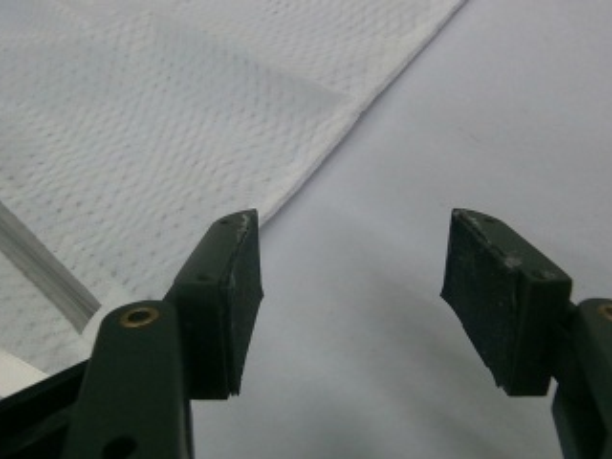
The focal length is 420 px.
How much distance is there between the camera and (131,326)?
0.070 meters

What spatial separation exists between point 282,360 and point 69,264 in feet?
0.320

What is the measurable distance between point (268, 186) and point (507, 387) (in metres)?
0.117

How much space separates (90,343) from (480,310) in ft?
0.433

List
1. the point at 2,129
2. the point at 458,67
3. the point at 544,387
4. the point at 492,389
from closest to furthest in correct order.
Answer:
the point at 544,387 → the point at 492,389 → the point at 458,67 → the point at 2,129

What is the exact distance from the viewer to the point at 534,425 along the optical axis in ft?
0.359

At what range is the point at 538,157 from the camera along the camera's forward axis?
0.151m

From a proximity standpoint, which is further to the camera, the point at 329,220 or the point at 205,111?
the point at 205,111

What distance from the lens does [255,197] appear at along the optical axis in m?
0.168

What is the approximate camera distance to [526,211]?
0.141 meters

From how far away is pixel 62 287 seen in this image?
165 mm

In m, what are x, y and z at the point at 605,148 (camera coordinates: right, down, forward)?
(0.111, -0.030, 0.147)

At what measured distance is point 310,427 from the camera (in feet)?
0.401

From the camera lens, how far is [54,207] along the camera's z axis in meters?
0.187

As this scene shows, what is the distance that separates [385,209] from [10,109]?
21.1 cm

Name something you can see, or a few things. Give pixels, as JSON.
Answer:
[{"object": "mesh bag", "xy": [119, 144]}]

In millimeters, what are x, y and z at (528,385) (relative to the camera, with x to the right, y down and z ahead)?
(42, 29, 75)

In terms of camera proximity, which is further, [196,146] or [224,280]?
[196,146]
